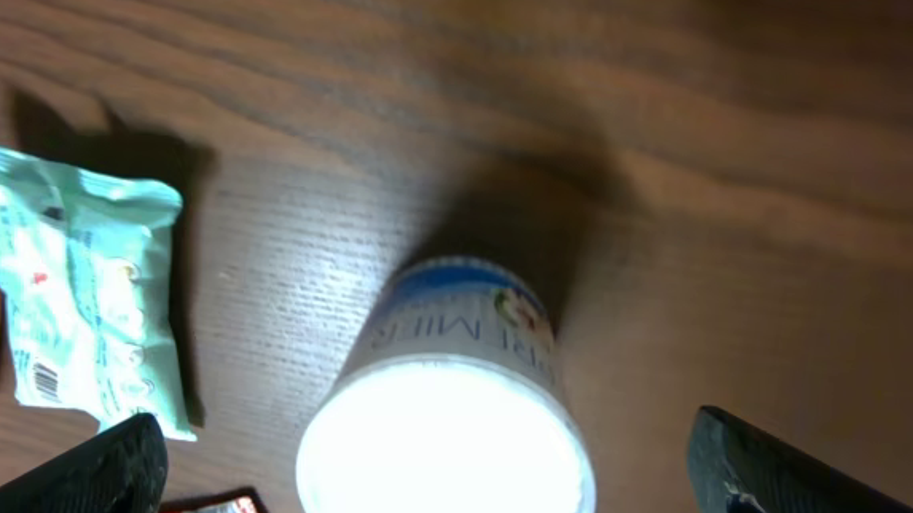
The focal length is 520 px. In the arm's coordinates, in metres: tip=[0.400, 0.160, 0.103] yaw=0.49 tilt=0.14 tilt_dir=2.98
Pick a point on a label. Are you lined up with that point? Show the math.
Label: pixel (456, 309)
Where the gripper would land: (434, 353)
Error right in the image ≈ 0.005 m
Error up in the image ≈ 0.002 m
Image right, in the arm's axes = (cos(yaw), sin(yaw)) = (cos(0.49), sin(0.49)) = (0.882, 0.471)
Image up, in the arm's axes = (-sin(yaw), cos(yaw)) = (-0.471, 0.882)
Move = error right × image right + error up × image up = 0.005 × (0.882, 0.471) + 0.002 × (-0.471, 0.882) = (0.003, 0.004) m
Target = tip + move = (0.400, 0.160) + (0.003, 0.004) = (0.403, 0.164) m
Distance to move = √(0.003² + 0.004²) = 0.005 m
Lined up (within 0.02 m)? 0.005 < 0.02, so yes
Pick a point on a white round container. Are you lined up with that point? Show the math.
White round container: pixel (445, 467)
Where the gripper would land: (434, 353)
Error right in the image ≈ 0.005 m
Error up in the image ≈ -0.030 m
Image right, in the arm's axes = (cos(yaw), sin(yaw)) = (cos(0.49), sin(0.49)) = (0.882, 0.471)
Image up, in the arm's axes = (-sin(yaw), cos(yaw)) = (-0.471, 0.882)
Move = error right × image right + error up × image up = 0.005 × (0.882, 0.471) + (-0.030) × (-0.471, 0.882) = (0.019, -0.024) m
Target = tip + move = (0.400, 0.160) + (0.019, -0.024) = (0.419, 0.136) m
Distance to move = √(0.019² + (-0.024)²) = 0.031 m
Lined up (within 0.02 m)? 0.031 ≥ 0.02, so no
